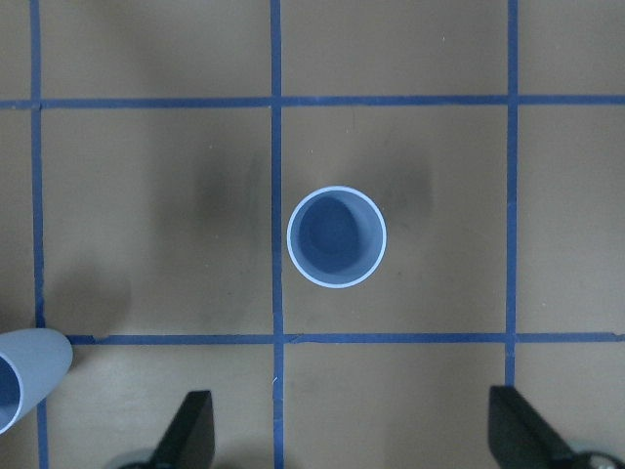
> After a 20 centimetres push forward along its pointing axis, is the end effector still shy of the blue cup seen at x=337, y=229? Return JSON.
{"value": true}
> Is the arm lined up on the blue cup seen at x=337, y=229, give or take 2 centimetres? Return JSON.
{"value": false}
